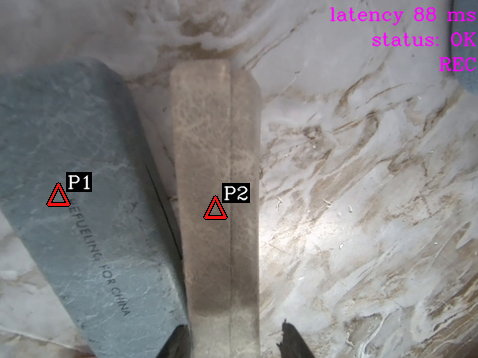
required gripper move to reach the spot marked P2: 0.7 cm to the left, 5.5 cm up, 0.3 cm forward.
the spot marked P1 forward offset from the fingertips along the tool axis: 2.8 cm.
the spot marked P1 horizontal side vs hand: Left.
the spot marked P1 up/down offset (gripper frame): 4.9 cm up.
